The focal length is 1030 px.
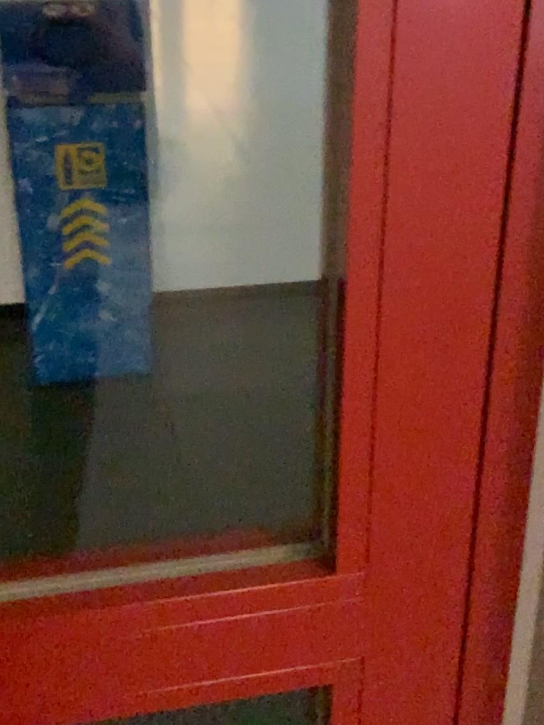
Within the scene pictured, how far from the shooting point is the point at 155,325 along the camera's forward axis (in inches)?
134

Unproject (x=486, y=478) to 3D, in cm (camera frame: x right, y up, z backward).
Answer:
(14, -7, -67)

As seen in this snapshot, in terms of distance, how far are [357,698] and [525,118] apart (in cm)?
42

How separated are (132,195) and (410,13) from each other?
1662 mm

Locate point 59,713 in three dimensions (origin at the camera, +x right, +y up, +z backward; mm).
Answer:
(-137, -224, -690)

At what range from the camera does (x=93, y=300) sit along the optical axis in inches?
114

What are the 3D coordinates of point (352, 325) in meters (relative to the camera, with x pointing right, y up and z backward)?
(0.05, 0.02, -0.60)

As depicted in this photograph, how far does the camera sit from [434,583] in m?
0.70

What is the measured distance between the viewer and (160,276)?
138 inches

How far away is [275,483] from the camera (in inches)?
106

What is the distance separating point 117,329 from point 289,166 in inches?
35.6

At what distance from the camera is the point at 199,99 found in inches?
127

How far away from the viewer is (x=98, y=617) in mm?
654

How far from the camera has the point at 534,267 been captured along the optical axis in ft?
1.97

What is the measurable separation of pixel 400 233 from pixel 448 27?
0.12 meters

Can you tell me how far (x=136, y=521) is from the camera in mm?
2525

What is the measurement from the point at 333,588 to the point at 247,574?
2.2 inches
